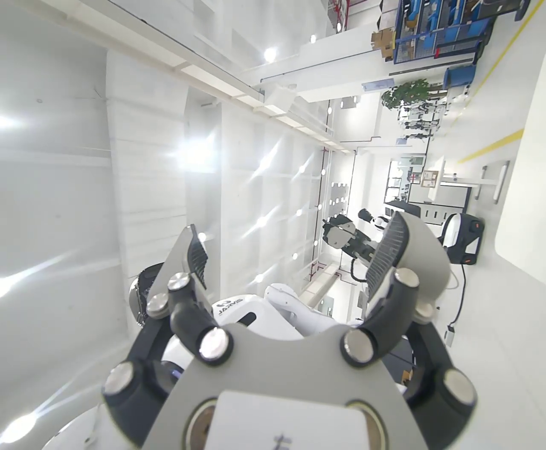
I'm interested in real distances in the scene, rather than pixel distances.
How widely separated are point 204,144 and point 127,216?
2.323m

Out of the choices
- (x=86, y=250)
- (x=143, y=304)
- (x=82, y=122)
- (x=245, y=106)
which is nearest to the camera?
(x=143, y=304)

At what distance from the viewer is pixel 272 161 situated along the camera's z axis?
20.699 feet

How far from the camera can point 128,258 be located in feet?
13.119

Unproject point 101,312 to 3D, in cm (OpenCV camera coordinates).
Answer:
(-376.5, 205.9, 381.5)

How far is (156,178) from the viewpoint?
4.114 meters

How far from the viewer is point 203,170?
482.1 centimetres

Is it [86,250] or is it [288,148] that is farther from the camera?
[288,148]

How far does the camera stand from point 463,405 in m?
0.052

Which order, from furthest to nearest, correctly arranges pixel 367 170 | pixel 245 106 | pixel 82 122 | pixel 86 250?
pixel 367 170
pixel 245 106
pixel 86 250
pixel 82 122

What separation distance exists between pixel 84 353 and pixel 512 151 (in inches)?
289.27

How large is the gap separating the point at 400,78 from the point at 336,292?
7.518 meters

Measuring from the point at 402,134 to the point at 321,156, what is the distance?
3117 millimetres

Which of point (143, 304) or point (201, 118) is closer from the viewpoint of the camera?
point (143, 304)

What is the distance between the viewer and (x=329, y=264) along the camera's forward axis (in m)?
8.873

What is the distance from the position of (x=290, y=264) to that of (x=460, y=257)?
18.364ft

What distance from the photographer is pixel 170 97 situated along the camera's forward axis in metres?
4.102

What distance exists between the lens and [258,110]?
5.543m

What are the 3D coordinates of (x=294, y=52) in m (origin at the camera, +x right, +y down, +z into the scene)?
(0.170, -4.846, 5.807)

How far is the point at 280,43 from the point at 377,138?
4580 mm

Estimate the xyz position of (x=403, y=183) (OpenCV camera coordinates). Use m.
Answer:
(4.296, -1.016, 7.112)

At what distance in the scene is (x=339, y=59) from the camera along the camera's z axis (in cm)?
461.9

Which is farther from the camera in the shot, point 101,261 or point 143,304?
point 101,261
